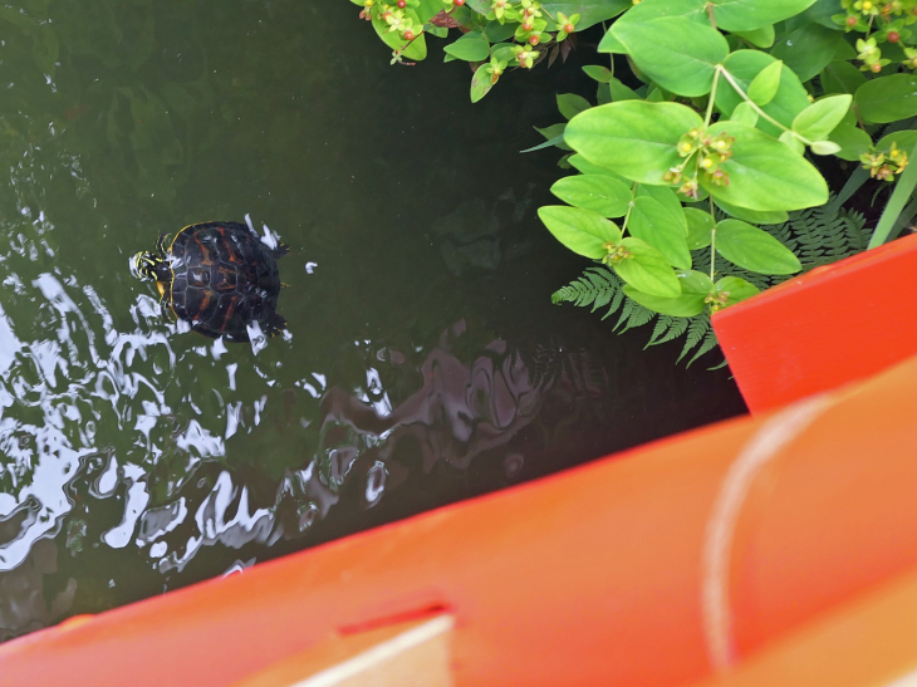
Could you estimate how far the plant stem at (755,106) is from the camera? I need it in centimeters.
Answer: roughly 39.4 cm
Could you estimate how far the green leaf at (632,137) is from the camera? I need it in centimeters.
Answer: roughly 39.2 cm
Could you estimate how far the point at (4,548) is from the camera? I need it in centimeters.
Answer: roughly 83.7 cm
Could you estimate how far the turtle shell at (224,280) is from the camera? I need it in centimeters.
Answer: roughly 98.2 cm
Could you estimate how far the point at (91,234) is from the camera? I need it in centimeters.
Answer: roughly 87.2 cm
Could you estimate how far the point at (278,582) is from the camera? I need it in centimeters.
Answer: roughly 36.0 cm
